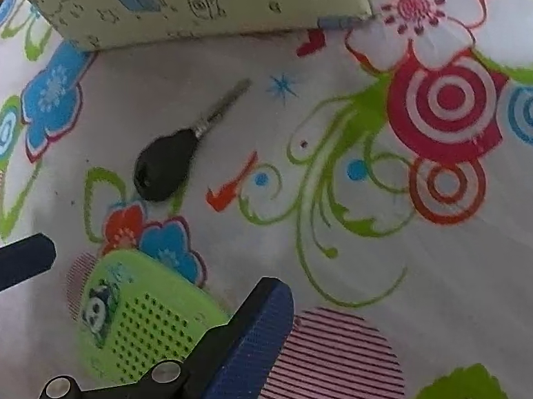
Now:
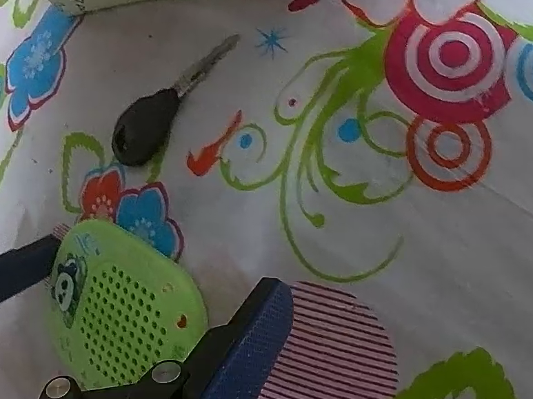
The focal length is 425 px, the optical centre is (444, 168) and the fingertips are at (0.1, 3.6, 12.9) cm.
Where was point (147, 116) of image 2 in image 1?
[168, 156]
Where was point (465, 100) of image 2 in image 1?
[461, 141]
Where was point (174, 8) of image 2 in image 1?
[188, 50]
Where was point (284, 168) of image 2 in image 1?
[298, 205]
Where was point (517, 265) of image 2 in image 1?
[511, 290]
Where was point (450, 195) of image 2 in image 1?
[449, 228]
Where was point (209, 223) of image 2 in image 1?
[230, 255]
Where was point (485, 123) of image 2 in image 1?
[479, 161]
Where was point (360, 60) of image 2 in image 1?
[365, 105]
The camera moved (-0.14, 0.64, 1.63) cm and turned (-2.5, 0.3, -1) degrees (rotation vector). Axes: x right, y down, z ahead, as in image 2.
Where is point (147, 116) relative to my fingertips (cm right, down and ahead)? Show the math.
In image 1: (168, 156)
Lens distortion: too large to triangulate
Depth ≈ 14.9 cm
Right of the camera ≈ -12.7 cm
Down from the camera ≈ -2.2 cm
From the fingertips = (right, down, depth) - fingertips = (-12.7, -2.2, 14.9) - (0.1, 3.6, 12.9) = (-12.8, -5.8, 2.0) cm
If I closed now, would that point be between the fingertips? no
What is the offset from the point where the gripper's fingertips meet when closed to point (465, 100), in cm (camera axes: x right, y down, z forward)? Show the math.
In image 1: (461, 141)
Lens distortion: small
Corrected for the turn = (461, 141) rotated by (2.5, -0.3, 1) degrees = (459, 123)
Parallax in y = 123 - 100 = 23 px
Pixels from centre = 123 - 168 = -45 px
Depth = (focal length * move down - pixels from centre * move ahead) / parallax = (425 * 0.64 - (-45) * 1.63) / 23 = (272 - (-73.35)) / 23 = 345.35 / 23 = 15.0 cm
Right of the camera = (x - centre x) * depth / focal length = (465 - 444) * 15.0 / 425 = 0.7 cm
Down from the camera = (y - centre y) * depth / focal length = (100 - 168) * 15.0 / 425 = -2.4 cm
From the fingertips = (right, down, depth) - fingertips = (0.7, -2.4, 15.0) - (0.1, 3.6, 12.9) = (0.6, -6.0, 2.1) cm
If I closed now, would that point be between the fingertips? no
